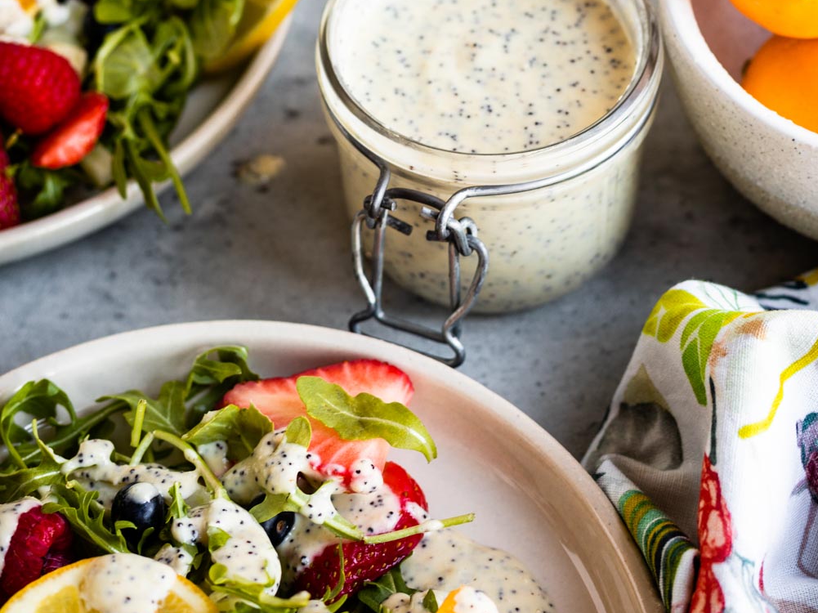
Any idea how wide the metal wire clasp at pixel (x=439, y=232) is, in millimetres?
34
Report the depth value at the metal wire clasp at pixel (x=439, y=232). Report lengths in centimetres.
54.6
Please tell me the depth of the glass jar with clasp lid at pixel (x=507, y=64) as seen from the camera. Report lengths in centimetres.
58.9
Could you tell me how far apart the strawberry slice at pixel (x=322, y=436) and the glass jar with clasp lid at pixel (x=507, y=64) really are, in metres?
0.121
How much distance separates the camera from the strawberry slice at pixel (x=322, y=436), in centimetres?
53.6
